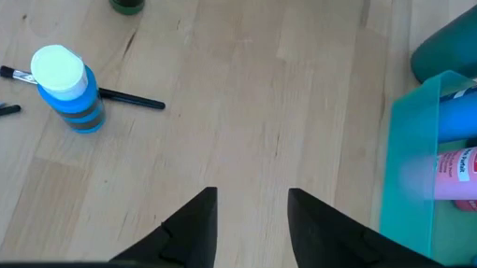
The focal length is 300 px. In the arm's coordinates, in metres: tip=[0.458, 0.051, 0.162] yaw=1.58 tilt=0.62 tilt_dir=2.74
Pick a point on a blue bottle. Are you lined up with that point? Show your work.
Blue bottle: at (67, 87)
Spot straight below the gripper: (186, 207)
Gap right in the image: about -0.083 m
Gap up in the image: about 0.064 m
Image right, in the arm's axes = (cos(yaw), sin(yaw)) = (cos(1.58), sin(1.58)) = (-0.009, 1.000)
Image up, in the arm's axes = (-sin(yaw), cos(yaw)) = (-1.000, -0.009)
Move = gap right * image right + gap up * image up = -0.083 * (-0.009, 1.000) + 0.064 * (-1.000, -0.009) = (-0.063, -0.084) m
Goal = tip + move = (0.458, 0.051) + (-0.063, -0.084) = (0.395, -0.033) m
Distance to move = sqrt((-0.063)^2 + (-0.084)^2) = 0.105 m
Lined up (within 0.02 m)? 0.105 >= 0.02, so no
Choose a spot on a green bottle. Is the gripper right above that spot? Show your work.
Green bottle: at (134, 0)
Spot straight below the gripper: (186, 207)
Gap right in the image: about -0.056 m
Gap up in the image: about 0.181 m
Image right, in the arm's axes = (cos(yaw), sin(yaw)) = (cos(1.58), sin(1.58)) = (-0.009, 1.000)
Image up, in the arm's axes = (-sin(yaw), cos(yaw)) = (-1.000, -0.009)
Move = gap right * image right + gap up * image up = -0.056 * (-0.009, 1.000) + 0.181 * (-1.000, -0.009) = (-0.180, -0.058) m
Goal = tip + move = (0.458, 0.051) + (-0.180, -0.058) = (0.278, -0.007) m
Distance to move = sqrt((-0.180)^2 + (-0.058)^2) = 0.189 m
Lined up (within 0.02 m)? 0.189 >= 0.02, so no
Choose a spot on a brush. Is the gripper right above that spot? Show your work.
Brush: at (7, 72)
Spot straight below the gripper: (186, 207)
Gap right in the image: about -0.151 m
Gap up in the image: about 0.107 m
Image right, in the arm's axes = (cos(yaw), sin(yaw)) = (cos(1.58), sin(1.58)) = (-0.009, 1.000)
Image up, in the arm's axes = (-sin(yaw), cos(yaw)) = (-1.000, -0.009)
Move = gap right * image right + gap up * image up = -0.151 * (-0.009, 1.000) + 0.107 * (-1.000, -0.009) = (-0.106, -0.152) m
Goal = tip + move = (0.458, 0.051) + (-0.106, -0.152) = (0.352, -0.101) m
Distance to move = sqrt((-0.106)^2 + (-0.152)^2) = 0.185 m
Lined up (within 0.02 m)? 0.185 >= 0.02, so no
